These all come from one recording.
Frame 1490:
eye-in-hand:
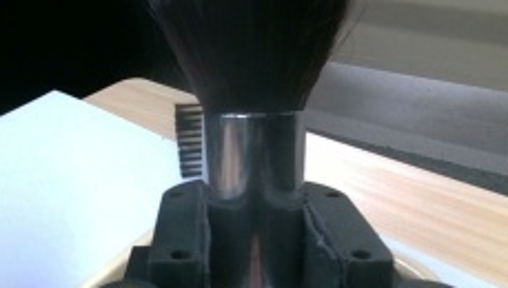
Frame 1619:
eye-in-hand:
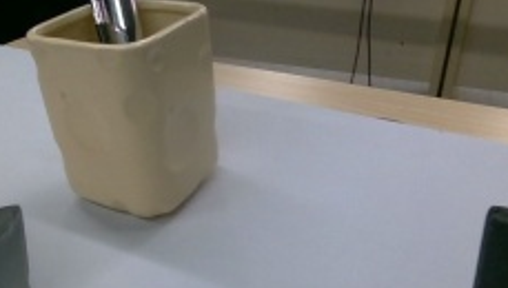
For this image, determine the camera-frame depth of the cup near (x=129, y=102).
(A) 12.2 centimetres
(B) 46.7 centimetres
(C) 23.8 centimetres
C
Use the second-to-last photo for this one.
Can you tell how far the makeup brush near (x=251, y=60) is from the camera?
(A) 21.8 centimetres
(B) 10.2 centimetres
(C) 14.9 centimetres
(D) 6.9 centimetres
D
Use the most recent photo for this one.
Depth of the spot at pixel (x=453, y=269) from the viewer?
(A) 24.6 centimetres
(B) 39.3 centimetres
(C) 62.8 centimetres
A
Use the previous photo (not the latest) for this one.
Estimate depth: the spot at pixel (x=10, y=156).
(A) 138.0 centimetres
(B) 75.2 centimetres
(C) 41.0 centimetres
C
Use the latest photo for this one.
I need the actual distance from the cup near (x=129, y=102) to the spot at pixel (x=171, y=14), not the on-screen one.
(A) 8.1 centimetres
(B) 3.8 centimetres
A
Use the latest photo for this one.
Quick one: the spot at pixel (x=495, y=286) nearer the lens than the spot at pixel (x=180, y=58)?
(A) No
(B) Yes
B
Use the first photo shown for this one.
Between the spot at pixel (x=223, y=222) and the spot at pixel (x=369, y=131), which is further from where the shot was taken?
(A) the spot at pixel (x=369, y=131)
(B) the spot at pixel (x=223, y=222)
A
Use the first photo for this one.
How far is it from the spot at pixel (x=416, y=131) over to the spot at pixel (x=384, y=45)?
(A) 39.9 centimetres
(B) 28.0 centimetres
B
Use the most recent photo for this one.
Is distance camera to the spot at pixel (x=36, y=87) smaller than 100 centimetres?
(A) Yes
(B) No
A
